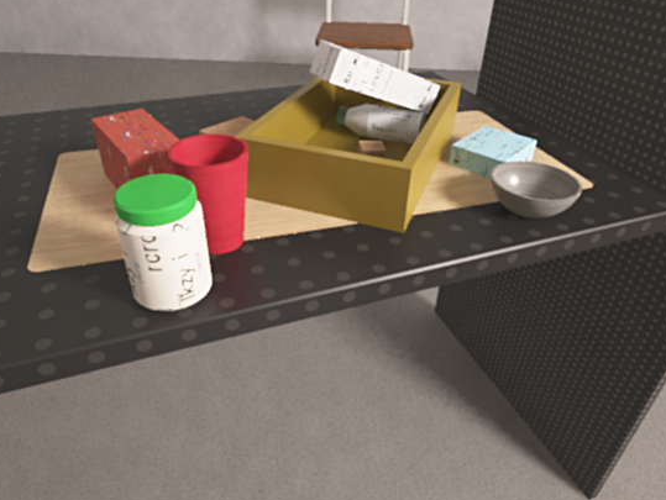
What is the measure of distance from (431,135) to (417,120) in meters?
0.128

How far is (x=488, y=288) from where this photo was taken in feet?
4.021

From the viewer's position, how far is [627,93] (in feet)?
2.596

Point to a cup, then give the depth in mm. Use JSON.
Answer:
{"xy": [215, 184], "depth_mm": 453}

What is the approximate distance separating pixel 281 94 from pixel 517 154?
17.35 inches

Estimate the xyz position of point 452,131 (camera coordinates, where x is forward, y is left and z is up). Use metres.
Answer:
(0.774, -0.180, 0.180)

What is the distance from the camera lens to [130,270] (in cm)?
41.6

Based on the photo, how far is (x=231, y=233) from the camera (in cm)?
49.7

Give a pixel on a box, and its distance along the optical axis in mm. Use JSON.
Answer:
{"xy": [489, 150], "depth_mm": 658}

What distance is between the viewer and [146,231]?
38.5cm

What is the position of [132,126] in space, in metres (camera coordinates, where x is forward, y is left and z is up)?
(0.577, 0.231, 0.143)

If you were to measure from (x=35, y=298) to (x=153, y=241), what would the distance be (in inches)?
5.80

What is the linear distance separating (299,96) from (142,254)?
1.179ft

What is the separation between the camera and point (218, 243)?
498mm

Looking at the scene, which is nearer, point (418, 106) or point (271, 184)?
point (271, 184)

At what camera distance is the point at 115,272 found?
0.478 m

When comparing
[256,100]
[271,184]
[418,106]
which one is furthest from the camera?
[256,100]

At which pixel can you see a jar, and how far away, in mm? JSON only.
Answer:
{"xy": [163, 241], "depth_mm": 390}

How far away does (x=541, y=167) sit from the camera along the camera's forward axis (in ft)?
1.999

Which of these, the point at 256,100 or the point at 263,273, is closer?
the point at 263,273
